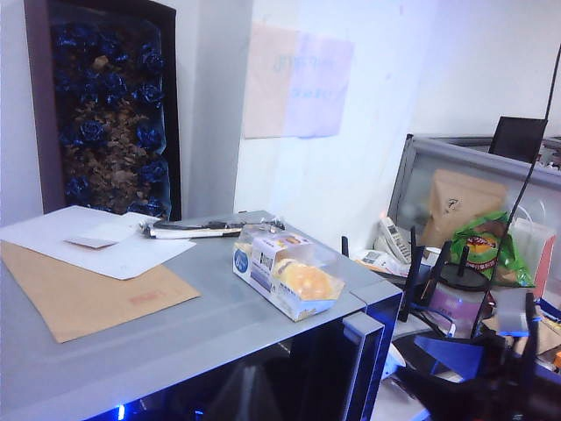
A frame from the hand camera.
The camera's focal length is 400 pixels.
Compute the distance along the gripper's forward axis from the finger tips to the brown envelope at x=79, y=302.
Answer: approximately 23.6 centimeters
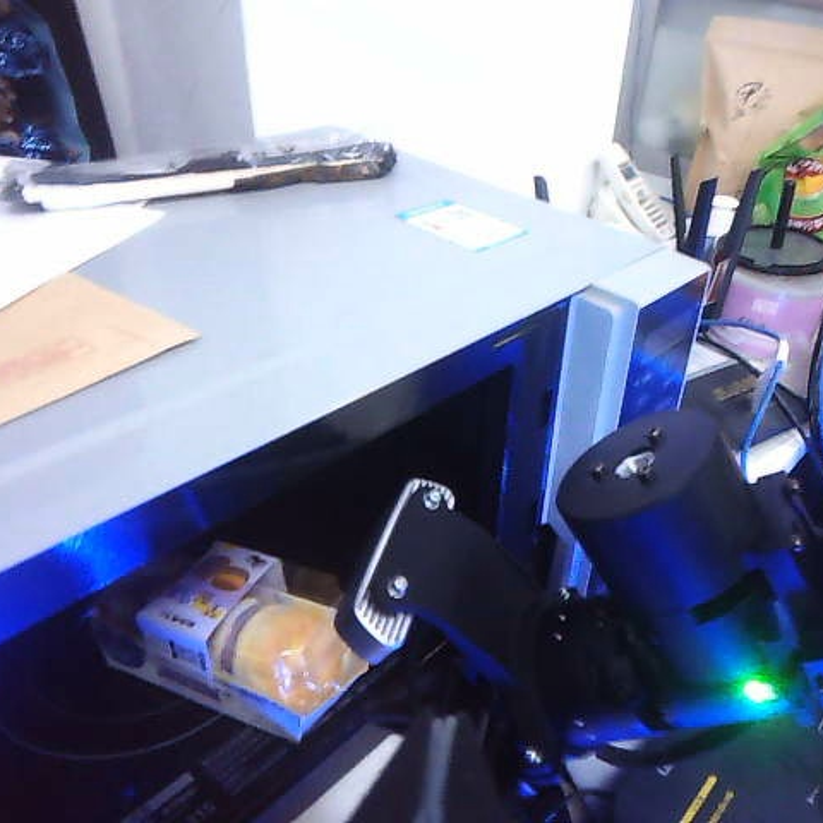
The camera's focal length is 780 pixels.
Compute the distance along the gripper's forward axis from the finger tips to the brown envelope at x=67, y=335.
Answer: approximately 20.8 centimeters
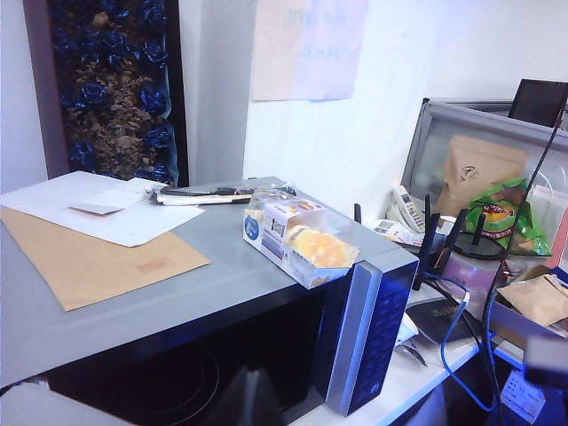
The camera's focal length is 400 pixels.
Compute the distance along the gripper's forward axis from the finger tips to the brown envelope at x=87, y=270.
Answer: approximately 24.7 centimeters
